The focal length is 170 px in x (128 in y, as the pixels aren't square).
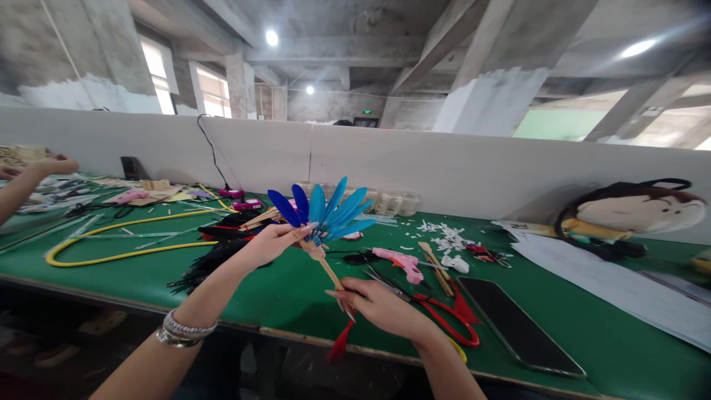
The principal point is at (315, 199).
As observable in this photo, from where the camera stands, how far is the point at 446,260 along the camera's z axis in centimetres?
43.3

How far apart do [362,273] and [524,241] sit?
1.903ft

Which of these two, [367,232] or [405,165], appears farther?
[405,165]

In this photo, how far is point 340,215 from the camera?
0.24 metres

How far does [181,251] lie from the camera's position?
0.41 metres

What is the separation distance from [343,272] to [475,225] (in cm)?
63.2

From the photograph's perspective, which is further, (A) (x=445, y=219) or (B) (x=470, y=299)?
(A) (x=445, y=219)

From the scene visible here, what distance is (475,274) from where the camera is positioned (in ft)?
1.31

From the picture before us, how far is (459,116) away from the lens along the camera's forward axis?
5.522 ft

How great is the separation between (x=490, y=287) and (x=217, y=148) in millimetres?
1013

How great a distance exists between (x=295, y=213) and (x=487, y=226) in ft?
2.64

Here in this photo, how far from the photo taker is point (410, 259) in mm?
402

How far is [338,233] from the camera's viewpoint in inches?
9.63

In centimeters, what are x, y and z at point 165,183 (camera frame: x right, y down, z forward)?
(-67.8, -9.5, 78.8)

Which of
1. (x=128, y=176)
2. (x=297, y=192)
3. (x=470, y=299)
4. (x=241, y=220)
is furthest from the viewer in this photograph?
(x=128, y=176)

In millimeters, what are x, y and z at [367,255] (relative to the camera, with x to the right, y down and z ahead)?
(129, 185, 436)

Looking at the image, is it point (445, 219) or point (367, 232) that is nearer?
point (367, 232)

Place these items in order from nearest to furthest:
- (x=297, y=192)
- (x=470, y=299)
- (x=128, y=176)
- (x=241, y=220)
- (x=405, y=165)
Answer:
(x=297, y=192) → (x=470, y=299) → (x=241, y=220) → (x=405, y=165) → (x=128, y=176)

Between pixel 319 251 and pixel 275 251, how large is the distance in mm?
63

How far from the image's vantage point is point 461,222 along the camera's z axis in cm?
68.6

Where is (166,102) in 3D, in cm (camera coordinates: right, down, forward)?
(-326.4, -281.2, 381.2)

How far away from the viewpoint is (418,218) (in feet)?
2.27

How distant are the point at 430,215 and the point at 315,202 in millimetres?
686
